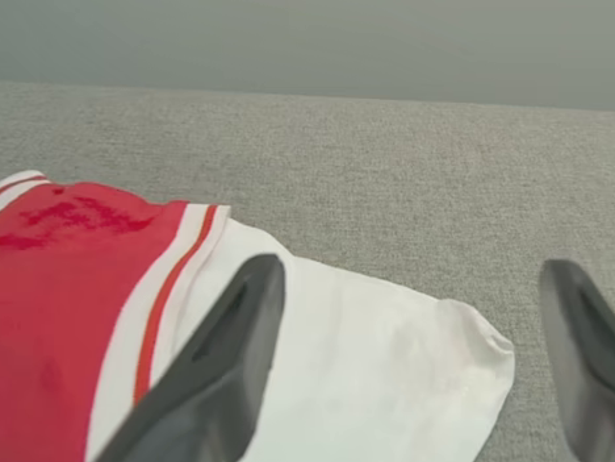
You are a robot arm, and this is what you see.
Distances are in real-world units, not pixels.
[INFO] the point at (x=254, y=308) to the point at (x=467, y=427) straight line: 5 in.
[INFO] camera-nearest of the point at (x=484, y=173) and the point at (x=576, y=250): The point at (x=576, y=250).
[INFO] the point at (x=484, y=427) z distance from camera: 7 in.
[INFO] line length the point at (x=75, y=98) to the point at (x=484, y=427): 11 in.
